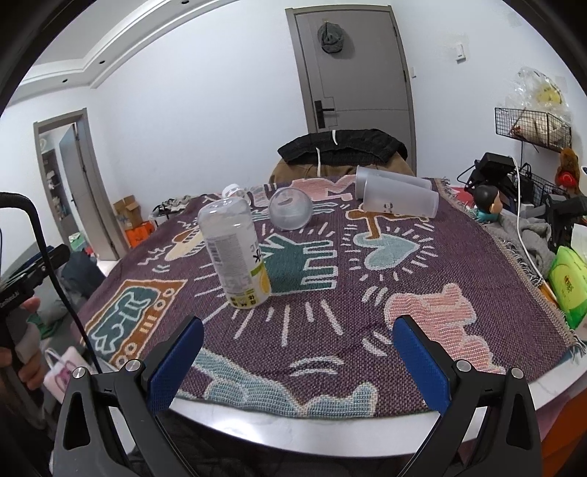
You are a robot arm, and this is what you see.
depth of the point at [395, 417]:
0.14 m.
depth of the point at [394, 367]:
0.17 m.
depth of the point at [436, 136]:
1.13 m.
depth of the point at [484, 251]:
0.27 m.
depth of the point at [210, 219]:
0.23 m.
